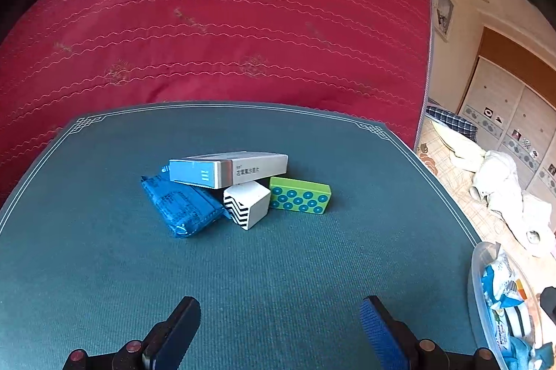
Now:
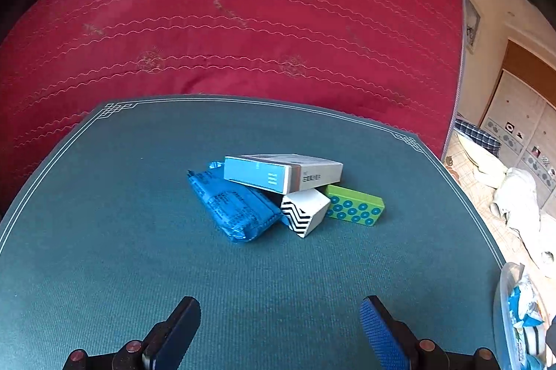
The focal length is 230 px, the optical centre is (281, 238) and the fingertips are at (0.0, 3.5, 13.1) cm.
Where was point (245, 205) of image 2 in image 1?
[188, 203]
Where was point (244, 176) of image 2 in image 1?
[184, 176]
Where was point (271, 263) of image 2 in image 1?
[214, 256]
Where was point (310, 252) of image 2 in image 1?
[254, 243]
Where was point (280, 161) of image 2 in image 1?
[215, 158]
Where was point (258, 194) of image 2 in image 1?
[201, 192]
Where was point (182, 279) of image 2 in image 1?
[137, 277]
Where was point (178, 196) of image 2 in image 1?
[135, 200]
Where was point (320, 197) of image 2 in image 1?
[260, 189]
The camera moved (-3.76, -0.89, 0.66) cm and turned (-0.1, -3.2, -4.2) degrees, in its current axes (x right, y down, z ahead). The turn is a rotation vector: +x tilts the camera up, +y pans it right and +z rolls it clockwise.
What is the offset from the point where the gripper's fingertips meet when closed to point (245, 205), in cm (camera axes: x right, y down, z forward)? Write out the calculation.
In image 1: (188, 203)
Lens distortion: too large to triangulate
Depth by eye ≈ 18.0 cm
Right of the camera = (x − centre x) × depth ÷ focal length = (245 − 281) × 18.0 ÷ 230 = -2.8 cm
Down from the camera = (y − centre y) × depth ÷ focal length = (205 − 238) × 18.0 ÷ 230 = -2.6 cm
From the fingertips = (right, down, depth) − fingertips = (-2.8, -2.6, 18.0) − (0.0, 3.5, 13.1) = (-2.8, -6.1, 4.9) cm
If I closed now, would that point be between the fingertips? no
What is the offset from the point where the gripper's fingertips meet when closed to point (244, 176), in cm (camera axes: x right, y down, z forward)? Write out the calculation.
In image 1: (184, 176)
Lens distortion: too large to triangulate
Depth by eye ≈ 17.1 cm
Right of the camera = (x − centre x) × depth ÷ focal length = (244 − 281) × 17.1 ÷ 230 = -2.8 cm
Down from the camera = (y − centre y) × depth ÷ focal length = (176 − 238) × 17.1 ÷ 230 = -4.6 cm
From the fingertips = (right, down, depth) − fingertips = (-2.8, -4.6, 17.1) − (0.0, 3.5, 13.1) = (-2.8, -8.1, 4.0) cm
If I closed now, would that point be between the fingertips? no
